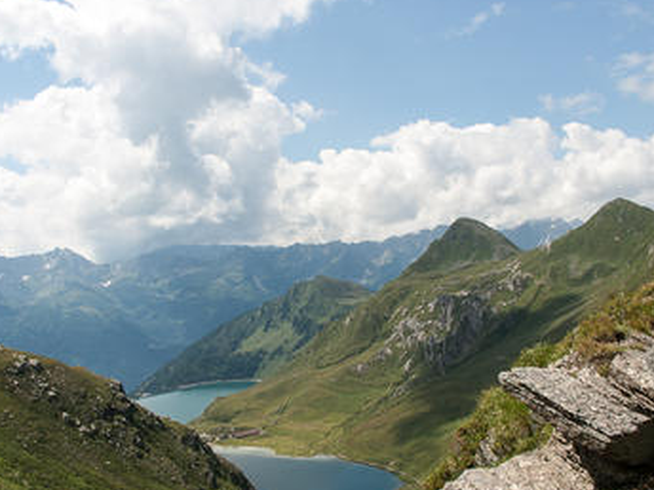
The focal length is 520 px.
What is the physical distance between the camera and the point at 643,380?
1243 cm

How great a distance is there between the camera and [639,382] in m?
12.5

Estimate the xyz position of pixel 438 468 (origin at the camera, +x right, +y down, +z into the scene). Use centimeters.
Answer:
(419, 867, 1950)

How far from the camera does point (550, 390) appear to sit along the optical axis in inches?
539

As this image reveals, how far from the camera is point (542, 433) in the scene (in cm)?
1526

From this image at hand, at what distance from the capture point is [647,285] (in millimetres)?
17857

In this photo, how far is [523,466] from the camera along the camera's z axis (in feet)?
46.4

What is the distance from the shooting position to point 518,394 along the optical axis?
14341mm

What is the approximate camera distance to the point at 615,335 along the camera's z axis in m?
15.4

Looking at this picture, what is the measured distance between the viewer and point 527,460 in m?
14.3

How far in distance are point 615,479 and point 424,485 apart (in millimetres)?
8347

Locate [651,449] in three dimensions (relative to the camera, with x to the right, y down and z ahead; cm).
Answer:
(747, 483, 1220)

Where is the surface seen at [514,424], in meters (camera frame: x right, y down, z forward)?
(5.88, 5.81, 16.47)
